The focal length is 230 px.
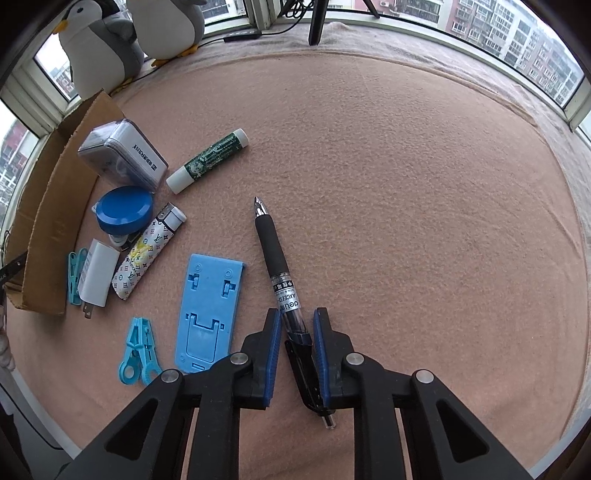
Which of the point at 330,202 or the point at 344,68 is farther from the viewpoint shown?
the point at 344,68

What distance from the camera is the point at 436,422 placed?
0.044 meters

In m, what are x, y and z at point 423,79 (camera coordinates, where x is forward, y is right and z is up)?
(0.184, 0.157, 0.218)

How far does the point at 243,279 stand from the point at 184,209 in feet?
0.241

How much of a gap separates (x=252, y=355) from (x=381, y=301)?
8.1 cm

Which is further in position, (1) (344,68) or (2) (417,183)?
(1) (344,68)

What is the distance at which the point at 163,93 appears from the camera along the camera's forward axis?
0.697 ft

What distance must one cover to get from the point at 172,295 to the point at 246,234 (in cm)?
6.7

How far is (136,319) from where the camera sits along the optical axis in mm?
126

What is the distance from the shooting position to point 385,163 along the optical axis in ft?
0.496

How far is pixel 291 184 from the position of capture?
0.151 metres

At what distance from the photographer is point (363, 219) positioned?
0.141 m

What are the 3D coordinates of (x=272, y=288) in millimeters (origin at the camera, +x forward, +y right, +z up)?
(134, -15, -19)

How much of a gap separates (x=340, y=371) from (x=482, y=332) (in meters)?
0.121

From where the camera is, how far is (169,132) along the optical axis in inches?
7.20

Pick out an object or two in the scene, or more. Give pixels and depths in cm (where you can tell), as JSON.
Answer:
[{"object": "black pen", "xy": [271, 251], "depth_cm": 13.1}, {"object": "box", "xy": [51, 206]}, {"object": "patterned lighter", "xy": [147, 251], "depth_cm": 13.7}, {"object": "white charger", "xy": [96, 275]}, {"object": "clear case", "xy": [123, 157]}, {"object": "blue round case", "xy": [123, 212], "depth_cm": 13.0}]

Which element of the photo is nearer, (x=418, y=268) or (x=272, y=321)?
(x=272, y=321)

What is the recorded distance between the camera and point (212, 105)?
18.7cm
